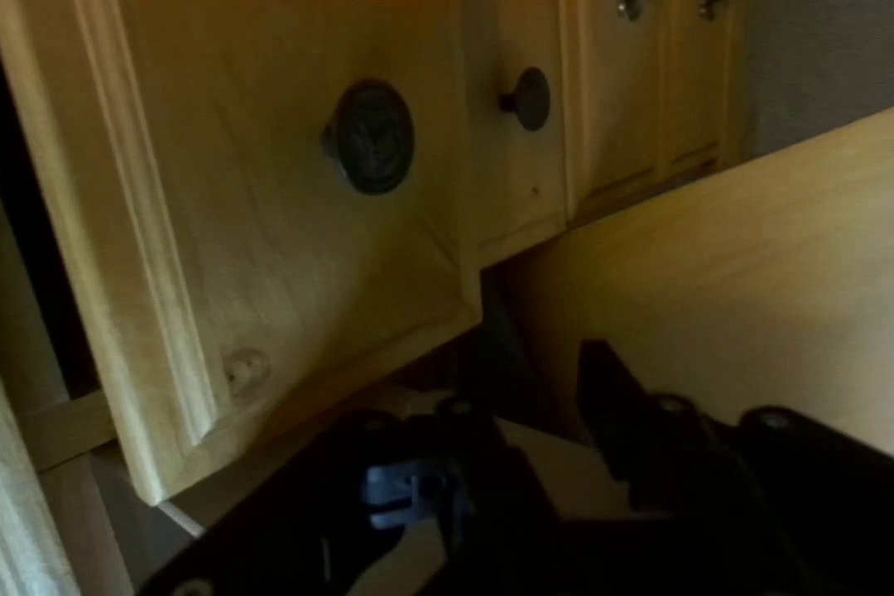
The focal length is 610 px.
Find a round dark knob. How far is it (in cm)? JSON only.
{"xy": [374, 136], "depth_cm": 17.4}
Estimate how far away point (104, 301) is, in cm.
14.8
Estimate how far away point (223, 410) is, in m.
0.175
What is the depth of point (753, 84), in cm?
64.9
